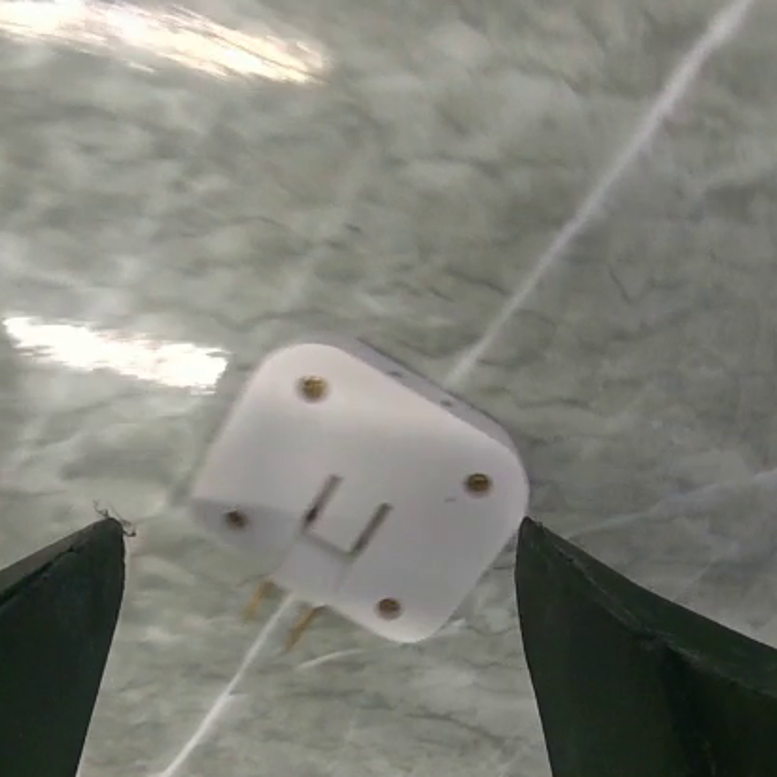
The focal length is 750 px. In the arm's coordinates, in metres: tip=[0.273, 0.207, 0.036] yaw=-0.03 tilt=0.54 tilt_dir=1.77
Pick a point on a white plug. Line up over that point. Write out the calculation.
White plug: at (362, 490)
Going straight down, the gripper lands at: (325, 512)
Error right in the picture ≈ 0.008 m
Error up in the picture ≈ 0.005 m
Picture right, in the arm's axes = (cos(yaw), sin(yaw)) = (cos(-0.03), sin(-0.03)) = (1.000, -0.030)
Picture up, in the arm's axes = (-sin(yaw), cos(yaw)) = (0.030, 1.000)
Move = error right · picture right + error up · picture up = 0.008 · (1.000, -0.030) + 0.005 · (0.030, 1.000) = (0.008, 0.005) m
New position = tip + move = (0.273, 0.207) + (0.008, 0.005) = (0.281, 0.212) m
Distance to move = √(0.008² + 0.005²) = 0.009 m
Lined up before moving (within 0.02 m)? 0.009 < 0.02, so yes
